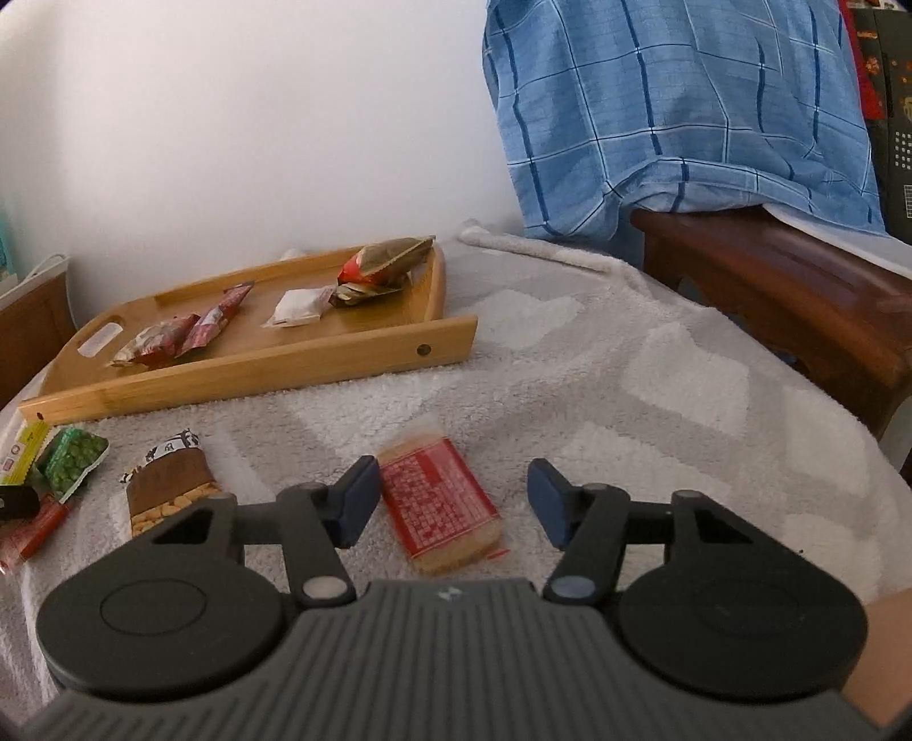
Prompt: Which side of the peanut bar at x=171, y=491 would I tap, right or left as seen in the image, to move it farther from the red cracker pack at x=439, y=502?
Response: right

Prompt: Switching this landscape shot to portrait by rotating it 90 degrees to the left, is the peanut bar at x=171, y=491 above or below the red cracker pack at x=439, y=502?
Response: below

